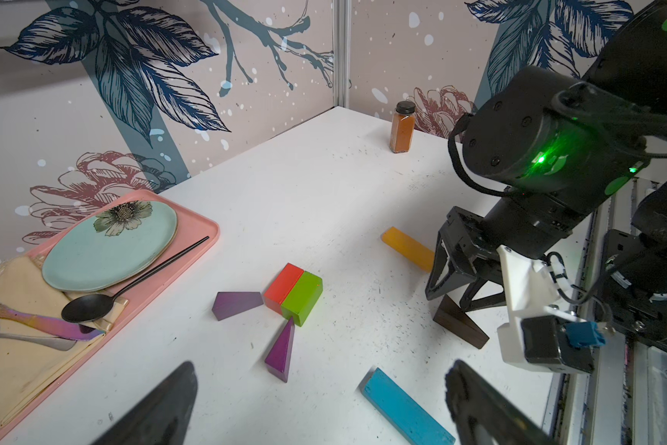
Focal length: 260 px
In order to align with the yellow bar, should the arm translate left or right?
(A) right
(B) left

A

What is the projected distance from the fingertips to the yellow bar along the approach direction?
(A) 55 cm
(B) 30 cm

B

